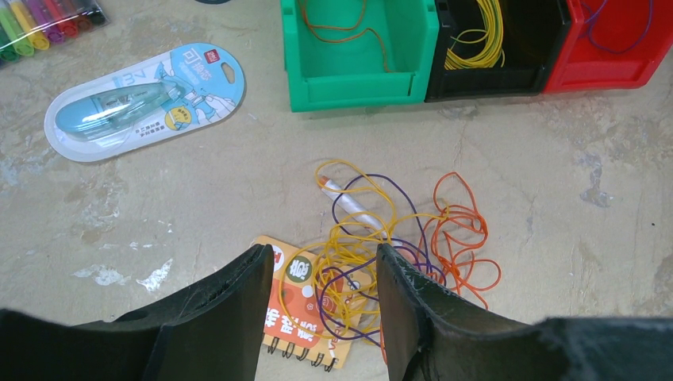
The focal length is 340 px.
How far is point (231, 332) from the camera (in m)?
0.09
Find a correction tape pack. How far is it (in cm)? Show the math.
Pixel: (176, 93)
Edge pixels: (47, 139), (240, 69)
Size in the image = √((240 - 47)² + (139 - 69)²) = 205 px
True size ≈ 17.0 cm
Depth = focal length × true size / size in the image = 340 × 17.0 / 205 = 28.2 cm
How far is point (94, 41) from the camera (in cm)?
30.3
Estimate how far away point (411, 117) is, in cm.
33.5
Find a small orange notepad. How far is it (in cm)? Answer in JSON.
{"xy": [325, 351], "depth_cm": 27.4}
